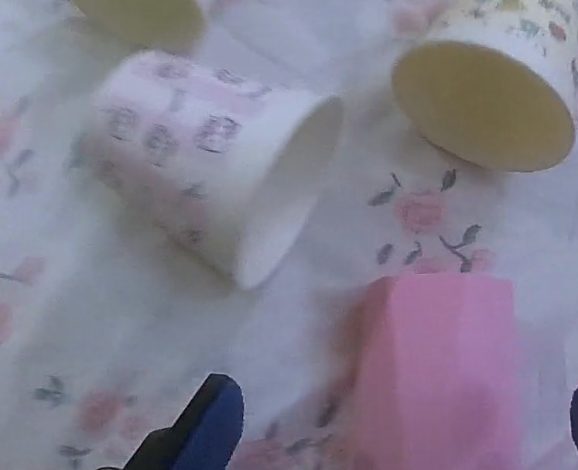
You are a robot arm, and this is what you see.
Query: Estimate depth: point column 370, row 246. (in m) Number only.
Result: 0.186
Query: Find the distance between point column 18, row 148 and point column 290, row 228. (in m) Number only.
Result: 0.133
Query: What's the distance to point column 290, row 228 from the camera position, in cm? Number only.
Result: 18.4
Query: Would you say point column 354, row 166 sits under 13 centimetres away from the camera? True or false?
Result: false
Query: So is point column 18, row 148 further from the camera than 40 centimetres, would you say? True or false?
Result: false
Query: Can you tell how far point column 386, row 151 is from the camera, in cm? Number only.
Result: 18.9
